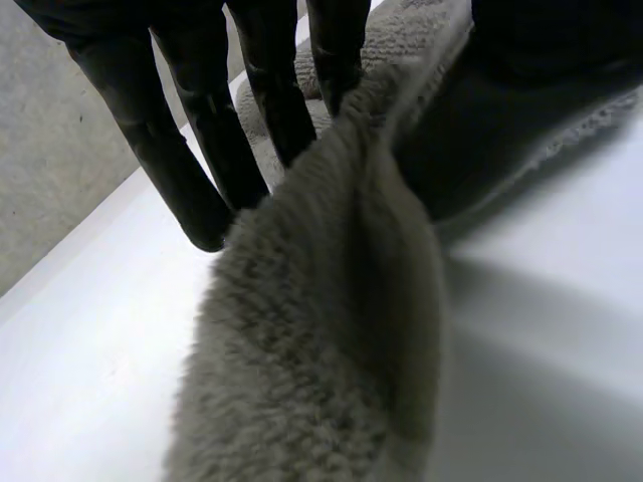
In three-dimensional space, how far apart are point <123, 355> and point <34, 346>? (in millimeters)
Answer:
145
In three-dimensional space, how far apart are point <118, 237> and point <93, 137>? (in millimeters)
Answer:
227
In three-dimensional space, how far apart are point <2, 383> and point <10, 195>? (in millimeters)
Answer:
302
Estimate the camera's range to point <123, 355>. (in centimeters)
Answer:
28.9
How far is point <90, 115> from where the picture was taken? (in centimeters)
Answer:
56.7
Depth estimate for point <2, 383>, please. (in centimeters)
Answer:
35.0
